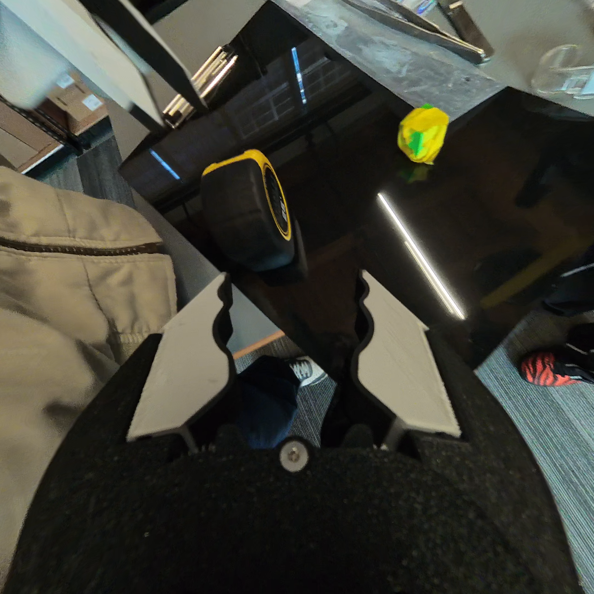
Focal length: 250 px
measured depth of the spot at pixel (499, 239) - 19.3 cm
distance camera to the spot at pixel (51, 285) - 15.1 cm
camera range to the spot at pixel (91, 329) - 15.8 cm
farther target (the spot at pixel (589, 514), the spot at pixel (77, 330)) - the spot at pixel (589, 514)
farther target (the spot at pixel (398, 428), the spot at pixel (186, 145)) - the spot at pixel (186, 145)
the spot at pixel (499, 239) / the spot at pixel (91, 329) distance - 29.6 cm
